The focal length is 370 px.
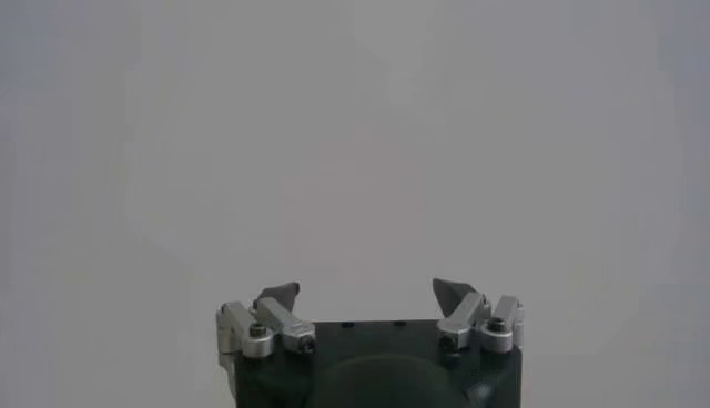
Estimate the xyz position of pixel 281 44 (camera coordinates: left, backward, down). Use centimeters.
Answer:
(10.1, -48.0, -21.8)

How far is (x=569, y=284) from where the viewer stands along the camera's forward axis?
386 mm

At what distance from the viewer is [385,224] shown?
42.4cm

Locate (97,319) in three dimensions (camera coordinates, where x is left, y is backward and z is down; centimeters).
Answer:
(32.9, -45.6, 13.7)

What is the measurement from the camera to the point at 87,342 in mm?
451

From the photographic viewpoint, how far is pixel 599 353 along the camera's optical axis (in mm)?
380

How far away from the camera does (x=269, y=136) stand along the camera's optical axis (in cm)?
46.9

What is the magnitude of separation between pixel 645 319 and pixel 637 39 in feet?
1.03

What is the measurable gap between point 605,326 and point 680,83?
281mm

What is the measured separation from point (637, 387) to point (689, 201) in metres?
0.20

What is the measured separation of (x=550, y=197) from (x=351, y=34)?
0.32 m

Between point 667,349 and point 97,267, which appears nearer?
point 667,349

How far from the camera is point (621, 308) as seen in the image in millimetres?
383

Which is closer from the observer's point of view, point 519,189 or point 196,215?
point 519,189

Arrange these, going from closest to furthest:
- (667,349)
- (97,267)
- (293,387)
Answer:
(293,387), (667,349), (97,267)

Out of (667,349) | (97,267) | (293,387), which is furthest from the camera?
(97,267)

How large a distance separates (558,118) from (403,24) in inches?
8.87

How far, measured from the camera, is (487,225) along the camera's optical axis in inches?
16.00

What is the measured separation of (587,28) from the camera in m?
0.43

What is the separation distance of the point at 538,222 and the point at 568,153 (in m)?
0.09

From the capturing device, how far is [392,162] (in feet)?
1.44

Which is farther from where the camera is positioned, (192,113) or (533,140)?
(192,113)

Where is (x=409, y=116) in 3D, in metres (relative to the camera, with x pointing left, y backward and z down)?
(-0.063, -0.447, -0.115)
